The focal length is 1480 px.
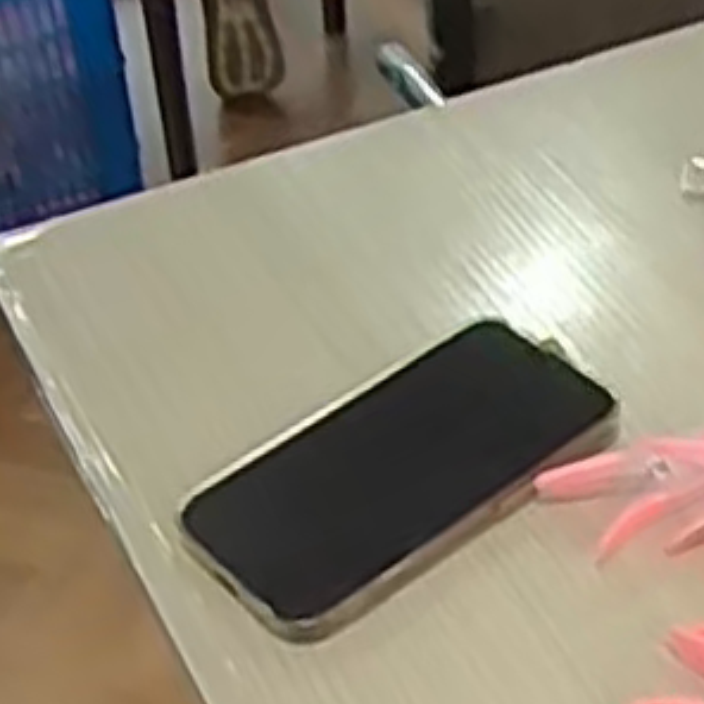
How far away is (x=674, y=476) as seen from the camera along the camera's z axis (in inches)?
18.10

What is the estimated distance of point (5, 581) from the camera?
4.450ft

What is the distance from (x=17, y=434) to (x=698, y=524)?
1.164m

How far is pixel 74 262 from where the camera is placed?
572mm

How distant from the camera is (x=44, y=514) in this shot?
1425 mm

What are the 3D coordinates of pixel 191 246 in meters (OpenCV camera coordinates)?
(-0.062, -0.040, 0.581)

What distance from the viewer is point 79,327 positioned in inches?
22.33

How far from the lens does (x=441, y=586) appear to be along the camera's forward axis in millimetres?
448

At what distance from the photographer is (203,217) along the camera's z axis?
586 millimetres

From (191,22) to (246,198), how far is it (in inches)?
46.09

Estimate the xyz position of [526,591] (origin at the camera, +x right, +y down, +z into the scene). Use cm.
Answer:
(5.3, 7.3, 44.4)

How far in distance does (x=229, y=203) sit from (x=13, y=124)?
94.8 cm

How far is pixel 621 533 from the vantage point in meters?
0.452

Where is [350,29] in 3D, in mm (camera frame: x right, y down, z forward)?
(0, -386, 1822)

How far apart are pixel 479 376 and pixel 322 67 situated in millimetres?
1425

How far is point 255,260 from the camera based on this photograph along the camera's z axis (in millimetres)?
586
